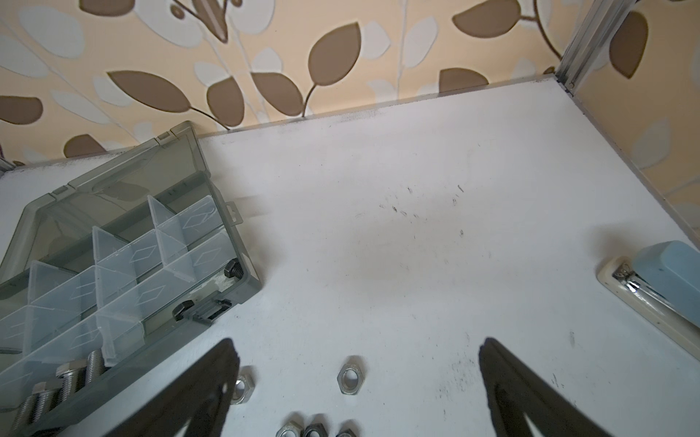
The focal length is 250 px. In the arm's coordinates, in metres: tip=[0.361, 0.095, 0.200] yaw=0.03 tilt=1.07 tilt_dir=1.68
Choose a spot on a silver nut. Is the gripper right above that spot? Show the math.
Silver nut: pixel (351, 374)
Where the gripper would land: (383, 379)
Offset right in the picture ~ -0.032 m
Offset up in the picture ~ 0.003 m
Picture right, in the arm's axes = (cos(yaw), sin(yaw)) = (cos(0.03), sin(0.03)) = (1.000, 0.030)
Picture up, in the arm's axes = (-sin(yaw), cos(yaw)) = (-0.030, 1.000)
Move = offset right * picture right + offset up * picture up = -0.032 * (1.000, 0.030) + 0.003 * (-0.030, 1.000) = (-0.032, 0.002) m
New position = tip + move = (0.361, 0.095) + (-0.032, 0.002) = (0.329, 0.097) m
Length of the move = sqrt((-0.032)**2 + 0.002**2) = 0.032 m
Lined up (within 0.02 m)? 0.032 >= 0.02, so no
